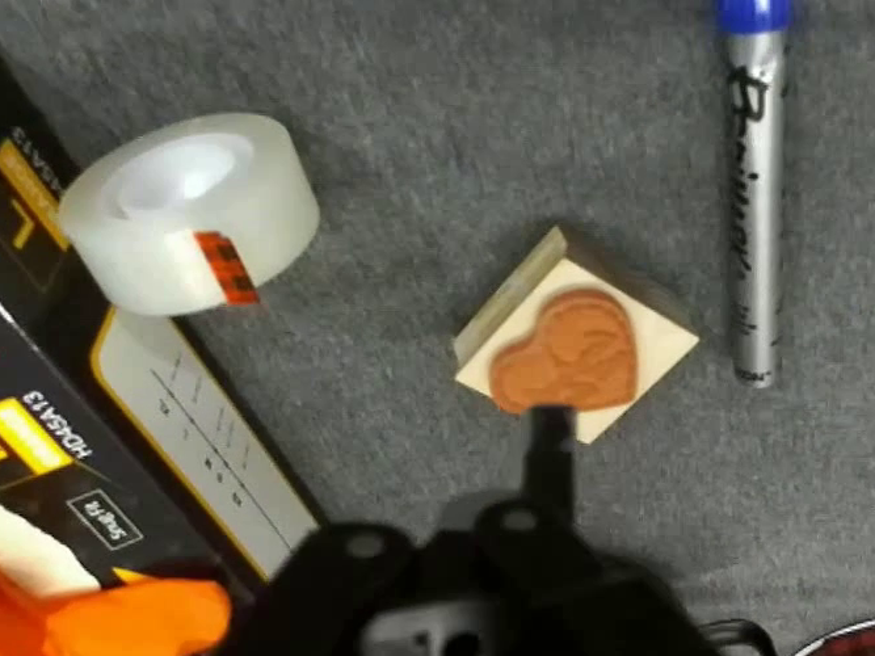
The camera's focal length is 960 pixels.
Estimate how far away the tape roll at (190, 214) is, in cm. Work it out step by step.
Actual span ≈ 5.2 cm
Opposite edges: (86, 264), (305, 174)
Apparent span = √((305 - 86)² + (264 - 174)²) = 237 px
Distance from the camera = focal length · actual span / apparent span = 960 · 5.2 / 237 = 21.1 cm
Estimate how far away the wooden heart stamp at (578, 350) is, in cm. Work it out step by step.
Actual span ≈ 4.0 cm
Opposite edges: (497, 354), (635, 348)
Apparent span = √((635 - 497)² + (354 - 348)²) = 138 px
Distance from the camera = focal length · actual span / apparent span = 960 · 4.0 / 138 = 27.8 cm
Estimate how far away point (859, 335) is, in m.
0.315
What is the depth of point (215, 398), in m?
0.284
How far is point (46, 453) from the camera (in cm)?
22.8
